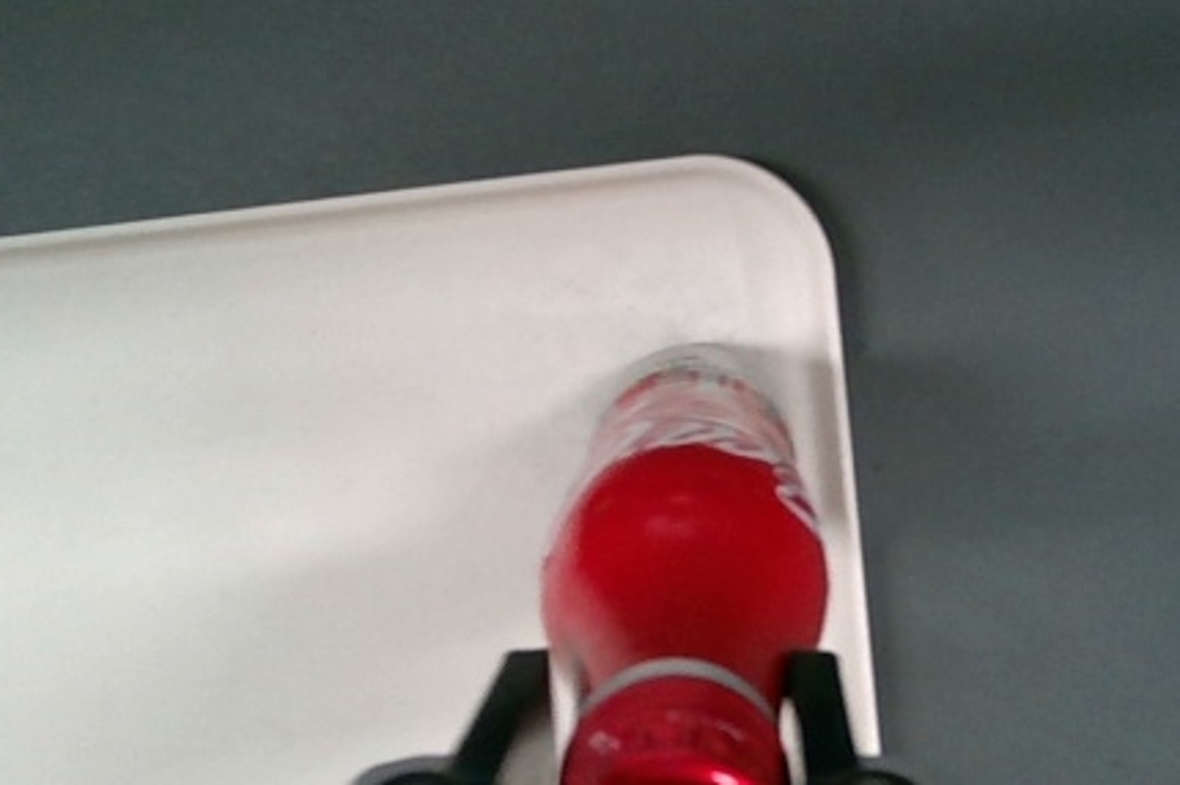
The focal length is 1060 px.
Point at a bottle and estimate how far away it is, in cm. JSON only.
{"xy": [684, 586], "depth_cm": 15.6}
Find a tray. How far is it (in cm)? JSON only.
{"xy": [201, 489], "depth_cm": 29.9}
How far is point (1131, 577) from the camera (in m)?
0.304
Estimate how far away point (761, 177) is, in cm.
27.9
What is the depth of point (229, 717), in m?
0.311
